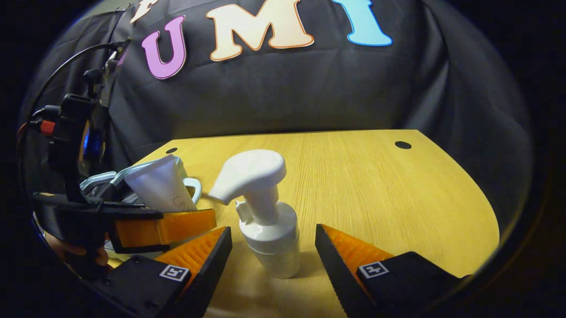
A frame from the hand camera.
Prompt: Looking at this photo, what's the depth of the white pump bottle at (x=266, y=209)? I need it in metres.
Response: 0.107 m

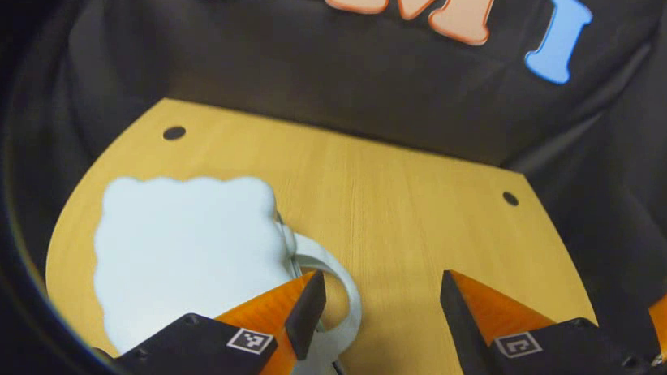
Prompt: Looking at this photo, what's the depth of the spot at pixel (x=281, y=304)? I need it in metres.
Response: 0.110 m

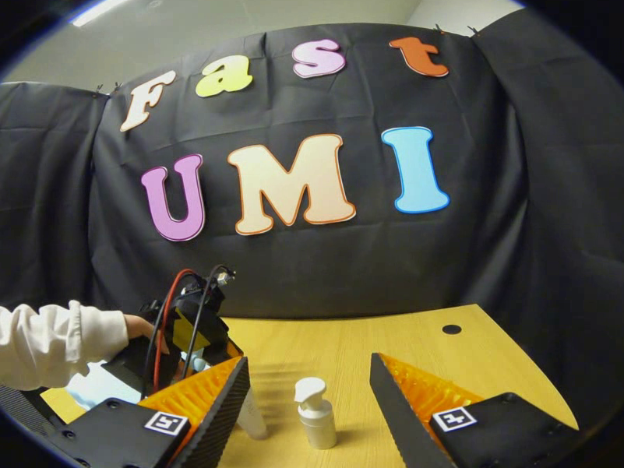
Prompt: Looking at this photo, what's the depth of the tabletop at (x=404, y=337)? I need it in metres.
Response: 0.574 m

